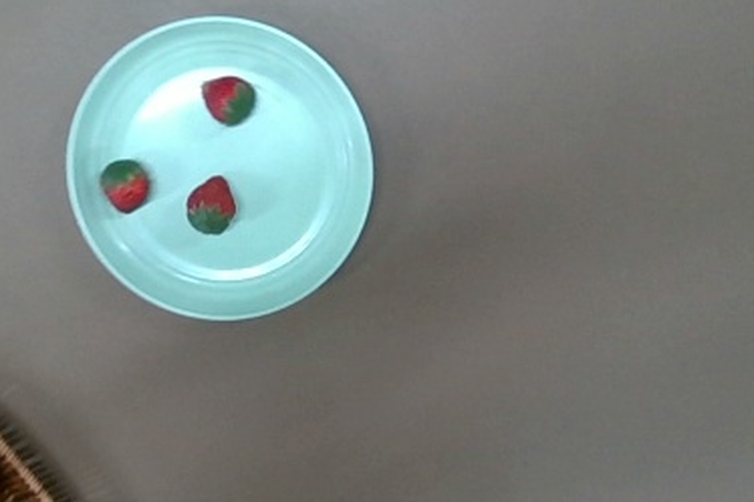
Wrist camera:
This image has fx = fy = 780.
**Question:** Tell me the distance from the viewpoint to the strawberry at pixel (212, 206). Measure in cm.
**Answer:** I'd estimate 50.4 cm.

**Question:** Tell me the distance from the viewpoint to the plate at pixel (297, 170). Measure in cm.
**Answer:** I'd estimate 52.4 cm.

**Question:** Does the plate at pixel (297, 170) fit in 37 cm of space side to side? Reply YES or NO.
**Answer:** YES.

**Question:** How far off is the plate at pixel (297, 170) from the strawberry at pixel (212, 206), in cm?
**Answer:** Roughly 6.4 cm.

